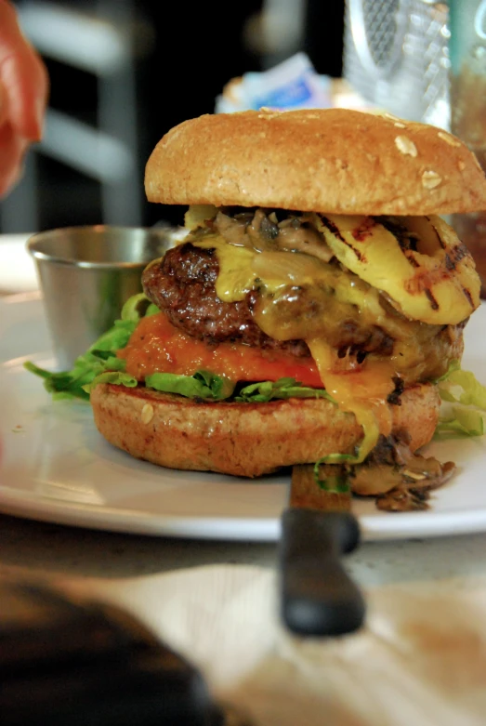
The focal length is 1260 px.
How far away from the viewer does the toasted bun crust near <244, 429> sit? Use centimetres. A rough figure will do. Tell me briefly.
Maybe 38 cm.

From this vantage point, how far off is the beef patty? Use centimetres. A rough figure will do. Tell me briefly.
The beef patty sits about 39 cm away.

Between the stainless steel cup and the grilled pineapple slice near <408, 263>, what's closest to the camera? Tell me briefly.
The grilled pineapple slice sits closer.

need distance the toasted bun crust near <244, 429> to the stainless steel cup near <90, 279>
Use centimetres. A rough figure will do. Tell me briefly.
I'd say 15 cm.

what's the real distance the grilled pineapple slice near <408, 263> to the tomato slice near <215, 359>
Use centimetres. A rough figure will do. Tell me briefly.
About 7 cm.

How far is the beef patty near <233, 318> away from the spot at <340, 469>? Use centimetres. A rough figure will do. Tell me briefly.
6 cm

What's the depth to the spot at <450, 307>? Use centimetres. A rough figure will do. Tell me briefly.
About 38 cm.

